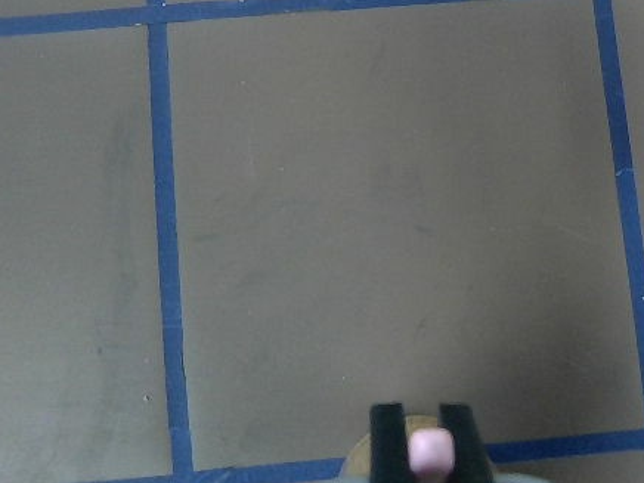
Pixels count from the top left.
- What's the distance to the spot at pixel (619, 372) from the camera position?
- 34.1 cm.
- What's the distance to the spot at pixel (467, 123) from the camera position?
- 34.9 cm.
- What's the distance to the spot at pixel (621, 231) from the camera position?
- 34.3 cm.
